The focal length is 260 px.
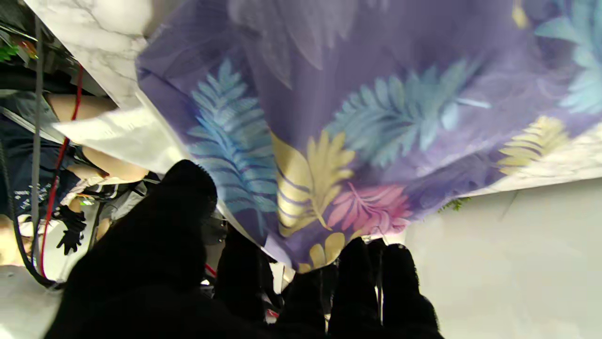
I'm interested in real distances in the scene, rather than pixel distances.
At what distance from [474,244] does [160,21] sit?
74.0 cm

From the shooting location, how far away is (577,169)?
36.4cm

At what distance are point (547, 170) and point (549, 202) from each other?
0.504 feet

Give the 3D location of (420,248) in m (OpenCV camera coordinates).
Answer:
(0.405, 0.221, 0.830)

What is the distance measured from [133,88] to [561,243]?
69.2 centimetres

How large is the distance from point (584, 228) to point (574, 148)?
0.714ft

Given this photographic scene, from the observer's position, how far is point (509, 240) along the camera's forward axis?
1.753 ft

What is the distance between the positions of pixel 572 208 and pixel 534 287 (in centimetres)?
15.6

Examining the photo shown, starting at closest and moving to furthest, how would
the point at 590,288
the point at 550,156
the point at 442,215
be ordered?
the point at 550,156 < the point at 590,288 < the point at 442,215

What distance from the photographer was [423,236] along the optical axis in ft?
2.742

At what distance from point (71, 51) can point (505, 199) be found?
0.768m

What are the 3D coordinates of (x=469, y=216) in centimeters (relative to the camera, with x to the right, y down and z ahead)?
(45.0, 9.4, 66.3)

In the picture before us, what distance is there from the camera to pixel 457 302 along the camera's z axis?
0.619 m

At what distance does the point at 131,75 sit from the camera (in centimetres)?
24.7

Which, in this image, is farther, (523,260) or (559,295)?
(523,260)

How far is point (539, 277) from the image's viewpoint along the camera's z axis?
0.458 metres

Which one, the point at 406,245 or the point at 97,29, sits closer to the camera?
the point at 97,29

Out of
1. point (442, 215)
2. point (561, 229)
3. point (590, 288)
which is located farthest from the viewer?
point (442, 215)

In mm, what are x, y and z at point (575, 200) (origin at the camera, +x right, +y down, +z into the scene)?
(488, 36, 439)

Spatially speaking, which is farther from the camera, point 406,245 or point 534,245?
point 406,245

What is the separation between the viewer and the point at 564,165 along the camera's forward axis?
0.357 meters

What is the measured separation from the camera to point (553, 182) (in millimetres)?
437

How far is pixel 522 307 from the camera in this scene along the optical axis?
1.549 ft
